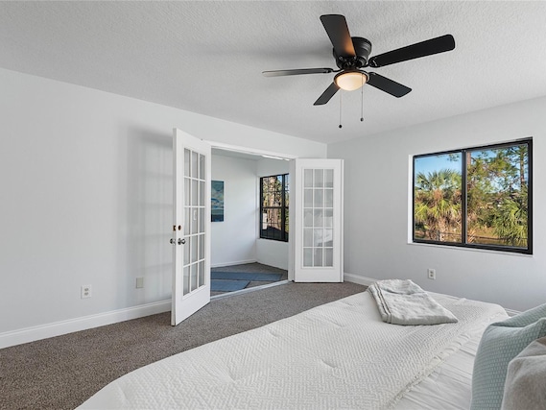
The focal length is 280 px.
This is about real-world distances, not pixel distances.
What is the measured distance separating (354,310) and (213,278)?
3.75m

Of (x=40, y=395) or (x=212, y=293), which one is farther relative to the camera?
(x=212, y=293)

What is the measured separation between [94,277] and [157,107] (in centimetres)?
198

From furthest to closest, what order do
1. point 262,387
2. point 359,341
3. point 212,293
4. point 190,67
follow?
point 212,293 → point 190,67 → point 359,341 → point 262,387

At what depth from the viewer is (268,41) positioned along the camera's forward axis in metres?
2.05

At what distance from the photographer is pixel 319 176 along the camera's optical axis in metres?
4.81

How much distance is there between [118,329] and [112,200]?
51.8 inches

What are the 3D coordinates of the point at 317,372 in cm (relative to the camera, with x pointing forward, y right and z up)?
(105, 17, -62)

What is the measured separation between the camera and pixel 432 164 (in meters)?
3.90

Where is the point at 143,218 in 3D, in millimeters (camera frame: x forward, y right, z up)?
(3259, -1456, -152)

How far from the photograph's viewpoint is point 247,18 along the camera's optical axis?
1.82 metres

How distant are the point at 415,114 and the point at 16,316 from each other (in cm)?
467

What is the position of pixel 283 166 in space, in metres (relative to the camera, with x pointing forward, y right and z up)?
(5.99, 0.23, 0.81)

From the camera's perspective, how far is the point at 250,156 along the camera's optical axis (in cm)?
633

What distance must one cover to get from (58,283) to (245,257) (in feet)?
13.2

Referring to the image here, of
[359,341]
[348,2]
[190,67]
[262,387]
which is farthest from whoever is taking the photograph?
[190,67]

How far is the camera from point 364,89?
9.17ft

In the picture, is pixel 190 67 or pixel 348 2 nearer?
pixel 348 2

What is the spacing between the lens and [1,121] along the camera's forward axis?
255cm

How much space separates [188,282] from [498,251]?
11.8 feet

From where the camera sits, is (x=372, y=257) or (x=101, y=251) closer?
(x=101, y=251)

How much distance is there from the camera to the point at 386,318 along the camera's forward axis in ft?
4.98

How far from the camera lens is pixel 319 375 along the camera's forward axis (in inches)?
40.5
